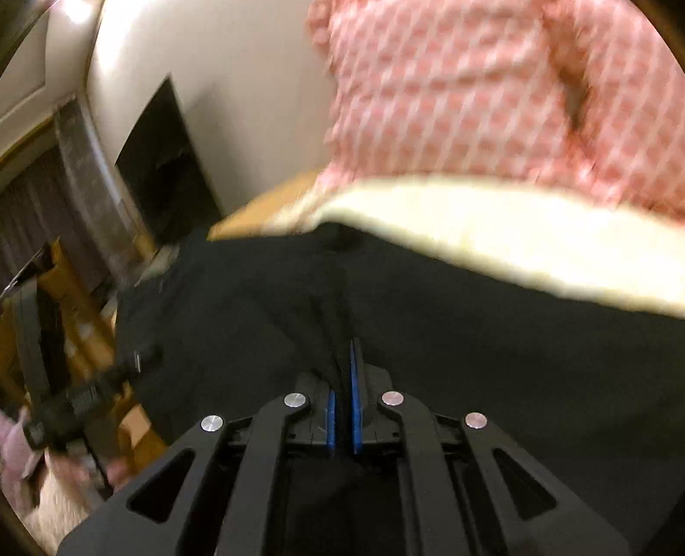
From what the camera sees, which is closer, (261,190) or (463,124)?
(463,124)

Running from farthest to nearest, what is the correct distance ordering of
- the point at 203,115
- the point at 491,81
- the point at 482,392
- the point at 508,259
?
the point at 203,115 → the point at 491,81 → the point at 508,259 → the point at 482,392

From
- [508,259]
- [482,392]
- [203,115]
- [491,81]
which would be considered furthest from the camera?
[203,115]

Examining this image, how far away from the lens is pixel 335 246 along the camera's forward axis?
22.9 centimetres

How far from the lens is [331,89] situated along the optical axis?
0.503m

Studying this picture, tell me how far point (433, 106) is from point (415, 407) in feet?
1.300

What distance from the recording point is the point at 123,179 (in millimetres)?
1105

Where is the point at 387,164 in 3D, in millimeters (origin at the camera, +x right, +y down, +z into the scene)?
(74, -188, 412)

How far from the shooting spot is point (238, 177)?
0.866m

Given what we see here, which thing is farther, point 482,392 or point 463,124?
point 463,124

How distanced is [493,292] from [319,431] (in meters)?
0.134

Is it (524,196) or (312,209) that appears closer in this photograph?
(524,196)

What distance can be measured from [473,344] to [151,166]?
1199 mm

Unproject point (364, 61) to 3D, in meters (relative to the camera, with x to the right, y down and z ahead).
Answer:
(0.037, -0.366, 0.345)

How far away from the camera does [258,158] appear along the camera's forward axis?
76.3 cm

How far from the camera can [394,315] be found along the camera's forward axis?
0.157m

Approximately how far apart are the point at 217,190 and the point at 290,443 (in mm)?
1117

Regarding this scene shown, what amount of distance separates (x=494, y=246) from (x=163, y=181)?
1.106 metres

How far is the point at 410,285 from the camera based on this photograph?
173 millimetres

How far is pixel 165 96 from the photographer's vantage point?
53.8 centimetres

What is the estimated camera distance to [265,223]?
1.321 ft

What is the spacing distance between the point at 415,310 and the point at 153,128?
1.029m

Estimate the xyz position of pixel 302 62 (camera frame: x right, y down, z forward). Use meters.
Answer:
(-0.095, -0.517, 0.484)
